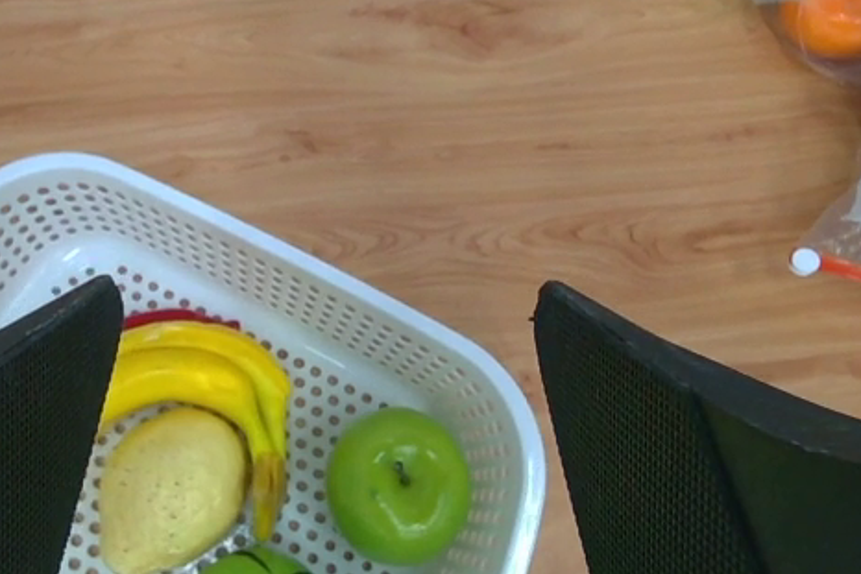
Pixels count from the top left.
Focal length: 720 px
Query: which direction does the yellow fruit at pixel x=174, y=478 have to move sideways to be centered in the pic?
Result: right
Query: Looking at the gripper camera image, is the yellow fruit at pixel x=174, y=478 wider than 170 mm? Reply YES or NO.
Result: NO
